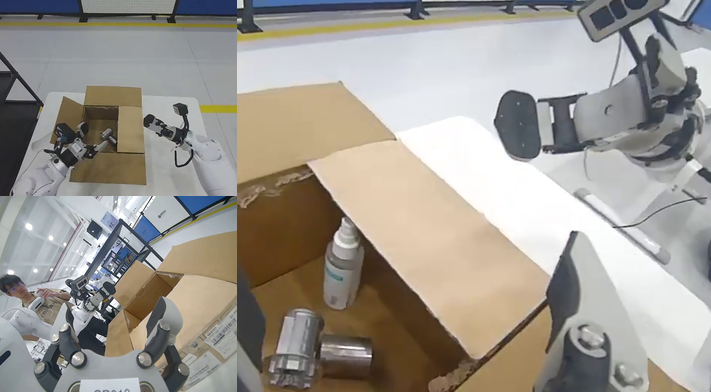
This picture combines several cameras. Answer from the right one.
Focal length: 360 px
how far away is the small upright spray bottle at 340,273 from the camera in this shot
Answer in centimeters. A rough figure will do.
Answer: It's 33 cm away.
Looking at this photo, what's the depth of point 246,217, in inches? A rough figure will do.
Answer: Somewhere near 11 in.
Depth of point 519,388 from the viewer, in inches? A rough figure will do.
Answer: The depth is 9 in.
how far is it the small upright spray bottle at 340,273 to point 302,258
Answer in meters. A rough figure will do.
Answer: Around 0.10 m, point to point.
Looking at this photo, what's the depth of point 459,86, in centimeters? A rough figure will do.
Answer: Estimated at 246 cm.
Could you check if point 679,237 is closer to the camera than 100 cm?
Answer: No
